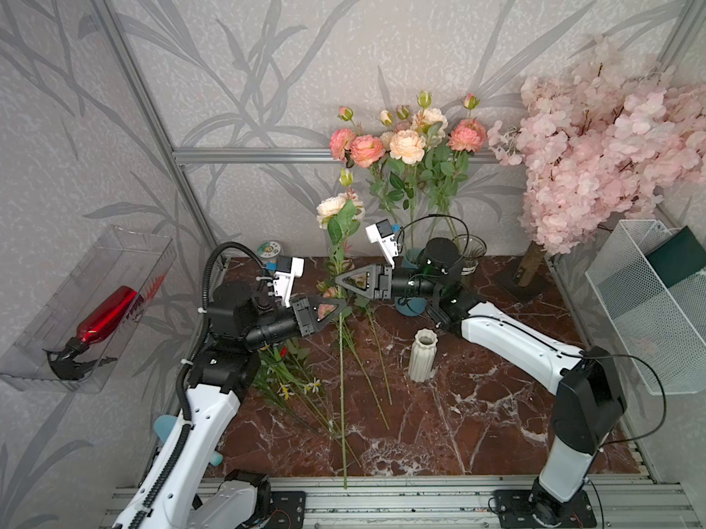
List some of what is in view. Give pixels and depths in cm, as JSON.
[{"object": "small white yellow flowers", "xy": [282, 392], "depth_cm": 85.4}]
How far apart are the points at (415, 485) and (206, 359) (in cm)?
55.7
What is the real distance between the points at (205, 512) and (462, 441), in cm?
56.1
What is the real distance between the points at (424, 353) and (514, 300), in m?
0.450
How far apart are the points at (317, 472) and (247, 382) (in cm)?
39.7
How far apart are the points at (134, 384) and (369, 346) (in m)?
0.589
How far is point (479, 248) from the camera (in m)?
0.989
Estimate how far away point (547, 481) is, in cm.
63.8
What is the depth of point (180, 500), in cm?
41.2
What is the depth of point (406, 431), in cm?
86.1
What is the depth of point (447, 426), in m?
0.869
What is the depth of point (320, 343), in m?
1.019
